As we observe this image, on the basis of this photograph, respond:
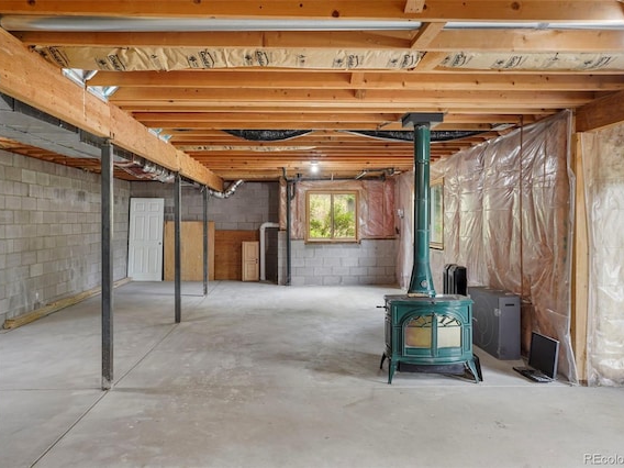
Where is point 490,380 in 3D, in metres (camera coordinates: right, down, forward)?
(1.51, 1.24, 3.51)

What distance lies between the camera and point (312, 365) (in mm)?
3862

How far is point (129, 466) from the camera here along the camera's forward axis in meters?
2.22

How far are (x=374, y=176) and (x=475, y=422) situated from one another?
6.44 metres

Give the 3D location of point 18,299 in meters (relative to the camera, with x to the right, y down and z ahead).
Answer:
(-3.94, 0.88, 5.43)

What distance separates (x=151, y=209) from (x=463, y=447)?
825 cm

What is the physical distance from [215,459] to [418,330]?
1.89 meters

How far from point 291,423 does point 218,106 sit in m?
2.47

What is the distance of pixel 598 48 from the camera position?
7.31 ft

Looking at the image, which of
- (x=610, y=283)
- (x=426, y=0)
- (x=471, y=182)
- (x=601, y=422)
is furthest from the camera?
(x=471, y=182)

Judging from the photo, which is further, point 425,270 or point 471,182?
point 471,182

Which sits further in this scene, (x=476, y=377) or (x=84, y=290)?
(x=84, y=290)

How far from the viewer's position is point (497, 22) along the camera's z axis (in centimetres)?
198

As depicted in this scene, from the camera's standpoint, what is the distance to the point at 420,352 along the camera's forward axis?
3446 mm

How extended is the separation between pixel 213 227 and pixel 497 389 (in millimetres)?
7140

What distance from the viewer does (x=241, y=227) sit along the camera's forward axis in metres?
9.39

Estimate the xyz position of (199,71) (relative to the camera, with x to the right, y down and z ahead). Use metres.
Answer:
(-0.77, -1.10, 2.78)

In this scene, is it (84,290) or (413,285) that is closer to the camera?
(413,285)

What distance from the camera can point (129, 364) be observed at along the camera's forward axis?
12.6 ft

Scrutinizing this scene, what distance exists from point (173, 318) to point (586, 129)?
516 cm

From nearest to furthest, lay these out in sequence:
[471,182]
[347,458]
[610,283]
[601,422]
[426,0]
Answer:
1. [426,0]
2. [347,458]
3. [601,422]
4. [610,283]
5. [471,182]

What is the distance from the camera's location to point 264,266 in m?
9.31

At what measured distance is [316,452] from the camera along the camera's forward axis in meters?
2.38
